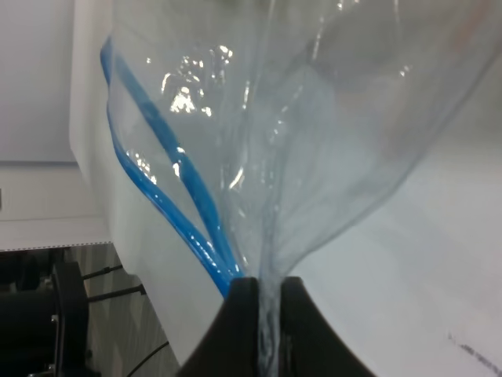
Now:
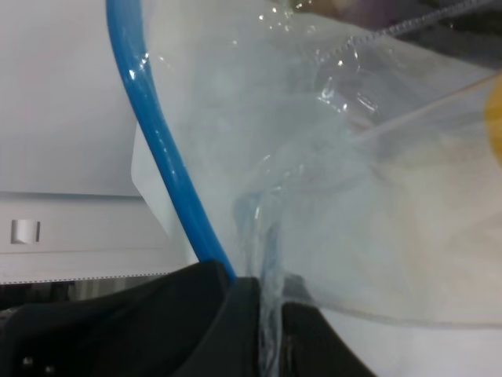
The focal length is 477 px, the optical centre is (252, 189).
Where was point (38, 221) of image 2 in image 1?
[0, 188]
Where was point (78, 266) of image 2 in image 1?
[43, 234]
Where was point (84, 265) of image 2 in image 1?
[49, 233]
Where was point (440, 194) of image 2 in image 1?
[295, 167]
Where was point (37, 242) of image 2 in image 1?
[1, 209]
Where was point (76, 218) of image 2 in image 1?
[35, 186]
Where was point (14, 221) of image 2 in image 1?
out of view
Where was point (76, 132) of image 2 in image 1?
[7, 95]
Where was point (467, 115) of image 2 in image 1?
[324, 68]
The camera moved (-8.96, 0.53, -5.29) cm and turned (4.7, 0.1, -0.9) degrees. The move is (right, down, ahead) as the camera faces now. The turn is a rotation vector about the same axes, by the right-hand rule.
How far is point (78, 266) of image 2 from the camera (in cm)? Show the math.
In image 1: (43, 234)
Lens distortion: small
Without the rotation = (43, 234) rotated by (-4.7, -0.1, 0.9) degrees = (39, 271)
Disparity in x = 39 − 78 = -39 px
Pixels from centre = 39 − 252 = -213 px
Depth = (focal length × move right − pixels from centre × move ahead) / disparity = (477 × (-8.96) − (-213) × (-5.29)) / (-39) = (-4273.92 − 1126.77) / (-39) = -5400.69 / (-39) = 138.5 cm
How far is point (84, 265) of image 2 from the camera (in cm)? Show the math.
In image 1: (49, 233)
Lens distortion: small
Without the rotation = (49, 233) rotated by (-4.7, -0.1, 0.9) degrees = (45, 270)
Disparity in x = 45 − 84 = -39 px
Pixels from centre = 45 − 252 = -207 px
Depth = (focal length × move right − pixels from centre × move ahead) / disparity = (477 × (-8.96) − (-207) × (-5.29)) / (-39) = (-4273.92 − 1095.03) / (-39) = -5368.95 / (-39) = 137.7 cm
